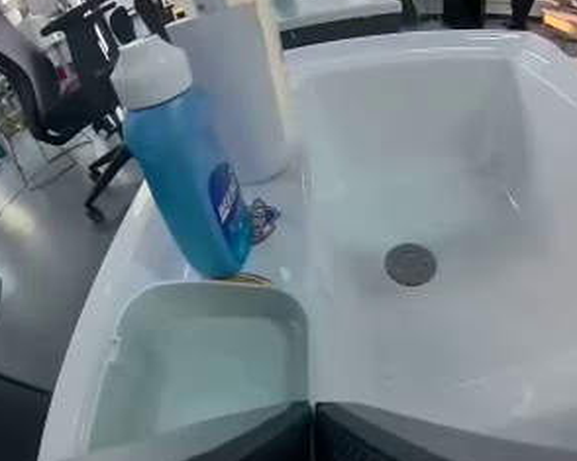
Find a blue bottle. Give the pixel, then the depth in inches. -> (x=191, y=167), 5 in
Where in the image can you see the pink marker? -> not visible
